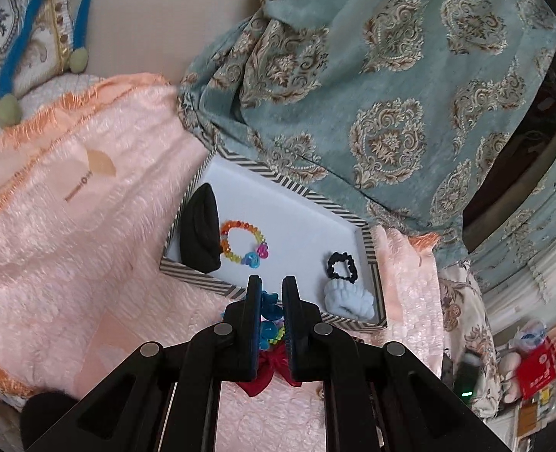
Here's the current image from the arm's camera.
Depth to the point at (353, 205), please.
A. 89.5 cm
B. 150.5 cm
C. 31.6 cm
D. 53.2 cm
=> D. 53.2 cm
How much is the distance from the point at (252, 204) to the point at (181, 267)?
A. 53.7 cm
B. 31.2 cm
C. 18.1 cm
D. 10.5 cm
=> C. 18.1 cm
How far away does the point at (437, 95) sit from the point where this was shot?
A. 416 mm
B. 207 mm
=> A. 416 mm
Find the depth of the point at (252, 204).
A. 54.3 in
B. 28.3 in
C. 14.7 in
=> C. 14.7 in
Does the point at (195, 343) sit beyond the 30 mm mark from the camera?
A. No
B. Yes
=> B. Yes
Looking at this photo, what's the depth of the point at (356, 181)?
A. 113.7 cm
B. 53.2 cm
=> B. 53.2 cm
